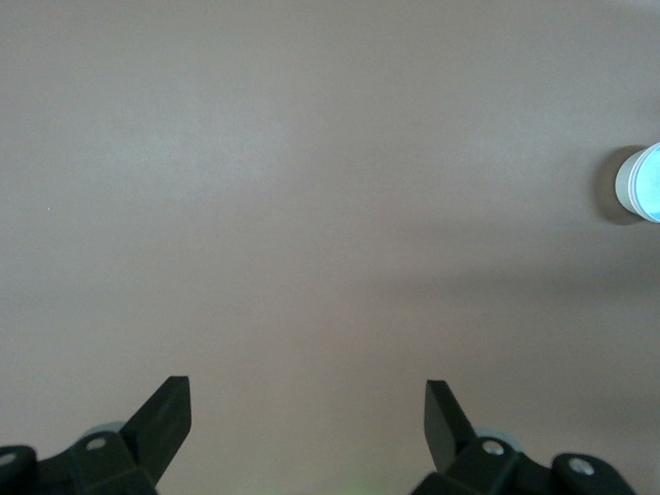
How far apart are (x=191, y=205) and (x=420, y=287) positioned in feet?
1.236

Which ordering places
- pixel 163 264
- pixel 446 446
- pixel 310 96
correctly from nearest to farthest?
pixel 446 446 → pixel 310 96 → pixel 163 264

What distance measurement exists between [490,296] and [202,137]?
1.664ft

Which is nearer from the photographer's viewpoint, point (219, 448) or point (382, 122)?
point (382, 122)

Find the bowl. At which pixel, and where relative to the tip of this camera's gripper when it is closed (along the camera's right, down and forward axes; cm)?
(641, 183), offset (44.3, -15.9, 39.1)

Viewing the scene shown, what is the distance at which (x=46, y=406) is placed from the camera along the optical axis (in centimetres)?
66.2

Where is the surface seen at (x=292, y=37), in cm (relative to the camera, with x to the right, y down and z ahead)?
(-5.9, -30.9, 57.2)

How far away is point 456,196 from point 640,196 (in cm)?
25.1

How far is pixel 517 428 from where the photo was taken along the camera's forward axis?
0.667 m

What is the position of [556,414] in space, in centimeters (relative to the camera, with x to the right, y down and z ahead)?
(37.3, 27.1, 66.2)

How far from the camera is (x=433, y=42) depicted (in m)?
0.574

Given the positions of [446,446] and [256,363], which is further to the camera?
[256,363]

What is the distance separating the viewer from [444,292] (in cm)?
63.3

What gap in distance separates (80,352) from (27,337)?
8.8cm

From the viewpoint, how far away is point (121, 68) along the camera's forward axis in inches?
22.71

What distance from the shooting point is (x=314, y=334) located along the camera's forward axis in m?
0.643

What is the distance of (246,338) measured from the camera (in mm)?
644

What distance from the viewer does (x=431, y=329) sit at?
64.2 centimetres
